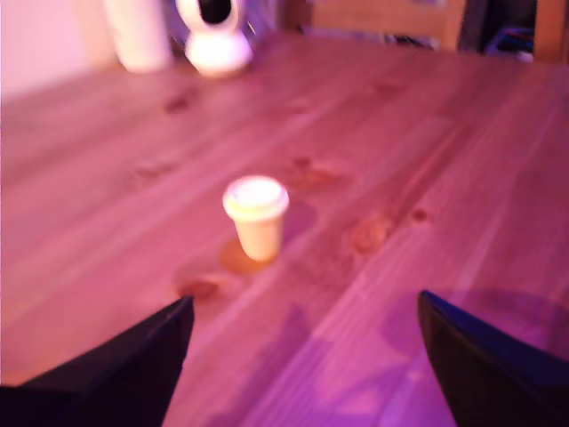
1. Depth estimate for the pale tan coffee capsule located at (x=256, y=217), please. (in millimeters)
roughly 213 mm
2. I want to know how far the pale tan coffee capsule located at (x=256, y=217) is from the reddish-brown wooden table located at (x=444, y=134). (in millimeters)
roughly 215 mm
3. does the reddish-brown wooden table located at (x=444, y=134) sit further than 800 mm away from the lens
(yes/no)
no
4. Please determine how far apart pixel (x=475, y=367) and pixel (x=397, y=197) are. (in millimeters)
roughly 192 mm
